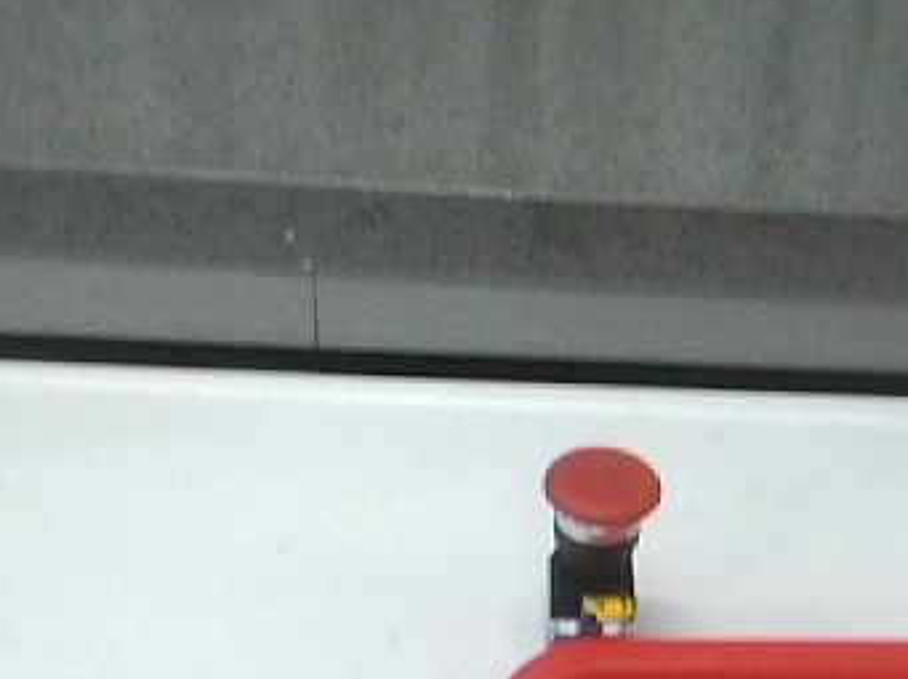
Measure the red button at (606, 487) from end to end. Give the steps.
True span ≈ 3.7 cm
Opposite edges: (544, 487), (659, 487)
Apparent span = 659 − 544 = 115 px
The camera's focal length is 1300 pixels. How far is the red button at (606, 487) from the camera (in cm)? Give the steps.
Depth = focal length × true span / apparent span = 1300 × 3.7 / 115 = 41.8 cm
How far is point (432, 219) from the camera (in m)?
0.531
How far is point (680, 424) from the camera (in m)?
0.579
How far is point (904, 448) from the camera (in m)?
0.579
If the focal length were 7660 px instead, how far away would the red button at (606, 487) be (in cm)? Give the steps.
Depth = focal length × true span / apparent span = 7660 × 3.7 / 115 = 246.5 cm
